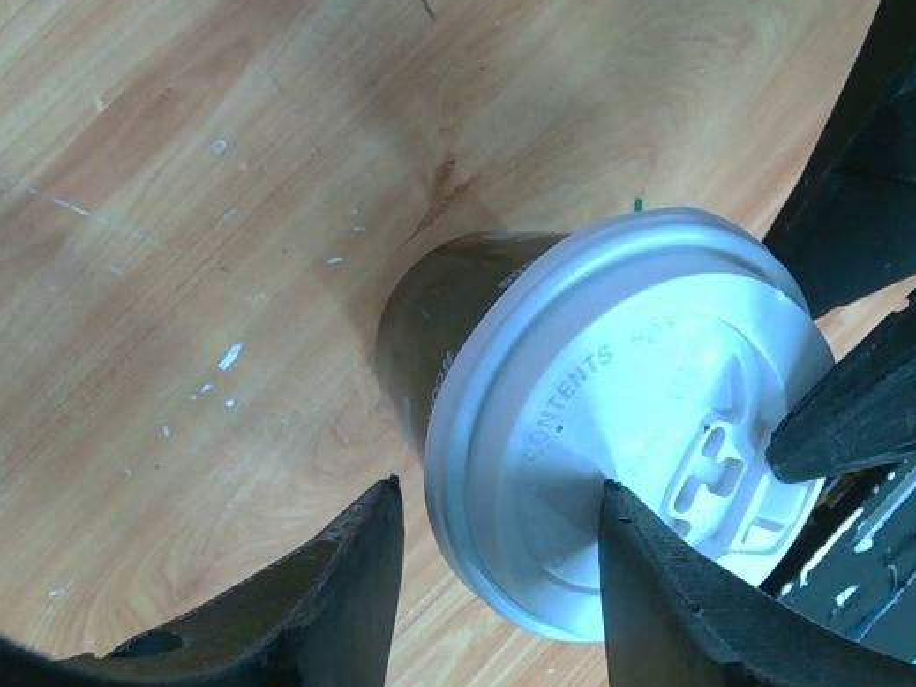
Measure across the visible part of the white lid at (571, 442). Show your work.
Real span ≈ 8.4 cm
Endpoints: (427, 496), (827, 347)
Apparent span = sqrt((827 - 427)^2 + (496 - 347)^2) = 427 px
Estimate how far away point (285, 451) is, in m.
0.222
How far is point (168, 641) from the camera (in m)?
0.072
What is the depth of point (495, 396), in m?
0.129
